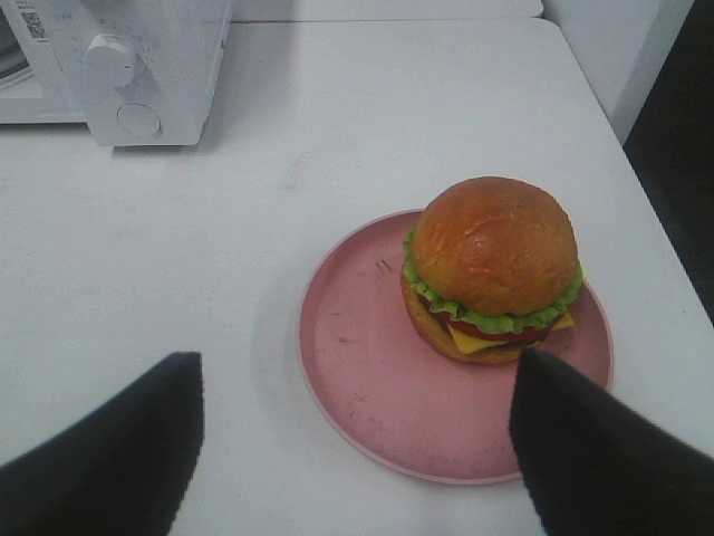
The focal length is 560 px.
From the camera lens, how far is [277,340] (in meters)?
0.403

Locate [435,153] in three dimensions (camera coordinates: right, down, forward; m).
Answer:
(0.075, -0.089, 0.533)

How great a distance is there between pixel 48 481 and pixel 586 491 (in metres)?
0.078

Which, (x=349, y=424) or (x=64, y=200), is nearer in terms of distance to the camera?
(x=349, y=424)

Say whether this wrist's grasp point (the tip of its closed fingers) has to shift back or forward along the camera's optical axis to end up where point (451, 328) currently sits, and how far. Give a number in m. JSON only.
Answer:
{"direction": "forward", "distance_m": 0.228}

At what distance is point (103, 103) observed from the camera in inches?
18.78

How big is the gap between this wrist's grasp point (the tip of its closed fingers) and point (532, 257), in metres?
0.233

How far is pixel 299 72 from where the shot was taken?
2.033 ft

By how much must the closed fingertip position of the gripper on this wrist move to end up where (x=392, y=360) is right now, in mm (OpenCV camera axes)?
(24, 48, 265)

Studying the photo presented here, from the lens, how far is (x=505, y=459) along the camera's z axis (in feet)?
1.117

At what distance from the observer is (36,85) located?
469 mm

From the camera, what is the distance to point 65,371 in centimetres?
38.9

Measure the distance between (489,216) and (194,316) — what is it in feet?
0.747

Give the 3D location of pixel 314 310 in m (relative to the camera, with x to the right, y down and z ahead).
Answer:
(-0.031, 0.047, 0.402)

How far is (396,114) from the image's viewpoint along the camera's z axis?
0.572 m

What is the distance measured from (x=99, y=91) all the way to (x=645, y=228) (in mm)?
470

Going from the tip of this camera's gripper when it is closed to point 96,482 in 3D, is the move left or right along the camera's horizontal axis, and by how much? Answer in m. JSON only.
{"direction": "left", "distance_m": 0.034}

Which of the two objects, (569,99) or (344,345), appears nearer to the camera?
(344,345)

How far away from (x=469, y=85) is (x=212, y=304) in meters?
0.366

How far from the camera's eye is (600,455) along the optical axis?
0.278ft

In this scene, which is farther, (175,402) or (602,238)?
(602,238)

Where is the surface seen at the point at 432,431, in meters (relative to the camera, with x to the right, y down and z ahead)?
(0.047, 0.117, 0.354)

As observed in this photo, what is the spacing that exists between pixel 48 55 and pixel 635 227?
0.496 metres

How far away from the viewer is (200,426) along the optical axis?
0.386 feet

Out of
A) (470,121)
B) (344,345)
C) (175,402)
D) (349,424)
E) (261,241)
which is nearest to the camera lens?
(175,402)

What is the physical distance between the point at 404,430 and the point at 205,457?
0.125m

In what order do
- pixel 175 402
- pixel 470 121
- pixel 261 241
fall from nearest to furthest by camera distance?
pixel 175 402, pixel 261 241, pixel 470 121
